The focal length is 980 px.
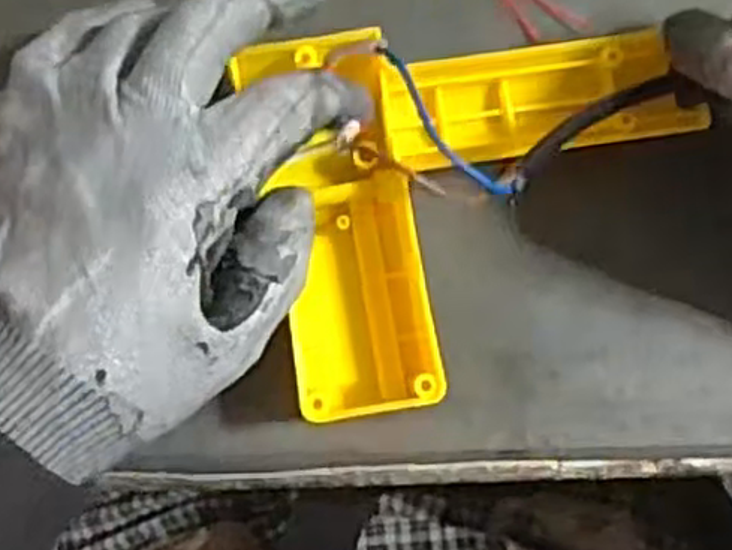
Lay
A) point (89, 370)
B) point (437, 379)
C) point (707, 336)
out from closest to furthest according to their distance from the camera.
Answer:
point (89, 370)
point (437, 379)
point (707, 336)

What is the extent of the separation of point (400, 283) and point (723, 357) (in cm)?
10.4

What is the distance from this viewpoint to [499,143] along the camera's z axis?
0.312m

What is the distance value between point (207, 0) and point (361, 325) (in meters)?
0.111

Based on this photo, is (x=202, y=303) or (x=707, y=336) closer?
(x=202, y=303)

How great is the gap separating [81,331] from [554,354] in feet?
0.497

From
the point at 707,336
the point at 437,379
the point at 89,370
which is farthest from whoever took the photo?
the point at 707,336

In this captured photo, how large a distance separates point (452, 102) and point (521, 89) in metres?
0.023

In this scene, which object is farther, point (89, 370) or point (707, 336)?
point (707, 336)

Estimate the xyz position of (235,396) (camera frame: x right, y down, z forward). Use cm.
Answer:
(-4.1, 3.7, 30.8)

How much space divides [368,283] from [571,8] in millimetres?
114

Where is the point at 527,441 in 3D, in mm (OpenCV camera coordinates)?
(50, 51, 314)

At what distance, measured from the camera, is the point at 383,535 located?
0.412 meters

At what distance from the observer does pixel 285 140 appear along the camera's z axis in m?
0.255

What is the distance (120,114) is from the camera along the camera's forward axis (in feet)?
0.822

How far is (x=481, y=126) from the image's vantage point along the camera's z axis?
0.313 metres

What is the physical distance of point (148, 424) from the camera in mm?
256

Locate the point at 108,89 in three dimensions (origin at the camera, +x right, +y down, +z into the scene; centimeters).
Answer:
(-6.9, -5.0, 25.6)

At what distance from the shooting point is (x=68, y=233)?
0.243 m

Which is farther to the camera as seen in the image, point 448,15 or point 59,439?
point 448,15

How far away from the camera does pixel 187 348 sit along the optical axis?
0.815ft

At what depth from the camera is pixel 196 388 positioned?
258mm

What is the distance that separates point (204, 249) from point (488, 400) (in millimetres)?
117
